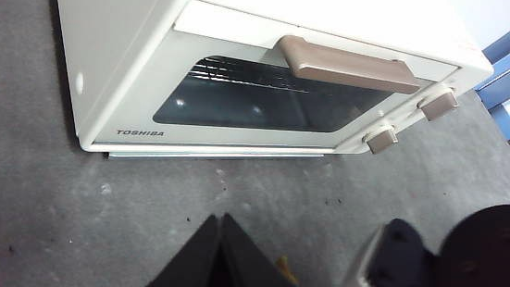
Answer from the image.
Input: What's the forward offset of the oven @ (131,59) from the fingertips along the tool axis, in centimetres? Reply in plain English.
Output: Looks like 14.9 centimetres.
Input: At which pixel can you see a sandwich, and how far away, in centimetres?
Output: This photo doesn't show any sandwich.
